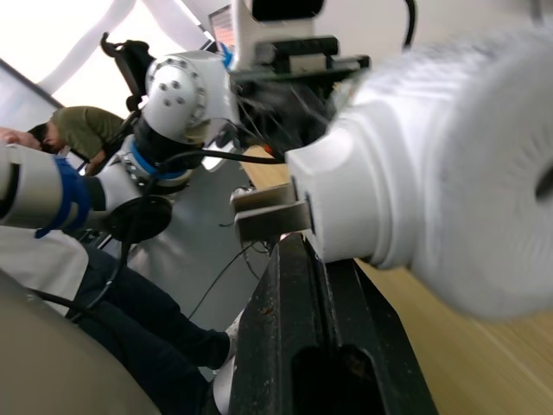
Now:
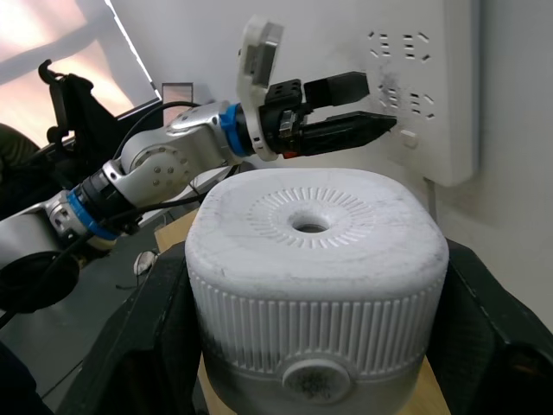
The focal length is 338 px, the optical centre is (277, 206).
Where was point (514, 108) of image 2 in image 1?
out of view
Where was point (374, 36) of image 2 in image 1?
out of view
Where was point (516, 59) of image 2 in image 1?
out of view
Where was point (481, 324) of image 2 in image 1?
on the gripper
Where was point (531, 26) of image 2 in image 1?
out of view
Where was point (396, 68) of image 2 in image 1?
out of view
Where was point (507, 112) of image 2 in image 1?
out of view
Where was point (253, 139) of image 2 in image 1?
moved
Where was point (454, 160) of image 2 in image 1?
out of view
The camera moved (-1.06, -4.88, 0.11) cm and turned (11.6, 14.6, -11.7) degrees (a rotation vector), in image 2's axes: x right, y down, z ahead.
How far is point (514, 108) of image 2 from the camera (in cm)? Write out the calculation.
Match in image 1: out of view, so can't triangulate
Depth ≈ 22.0 cm
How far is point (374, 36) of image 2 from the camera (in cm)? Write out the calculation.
Match in image 1: out of view, so can't triangulate
Depth ≈ 25.8 cm
